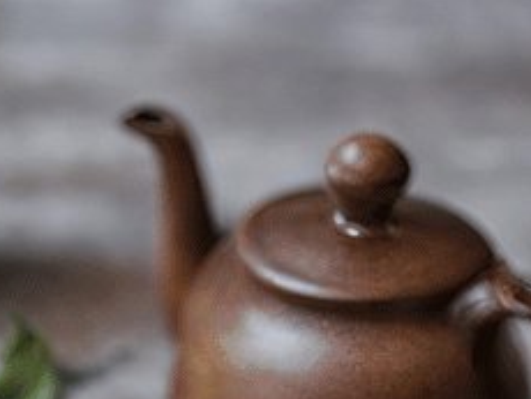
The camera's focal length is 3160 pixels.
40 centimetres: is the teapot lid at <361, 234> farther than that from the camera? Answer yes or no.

Yes

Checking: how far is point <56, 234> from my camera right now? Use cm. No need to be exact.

93

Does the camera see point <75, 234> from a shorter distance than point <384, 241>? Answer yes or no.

No

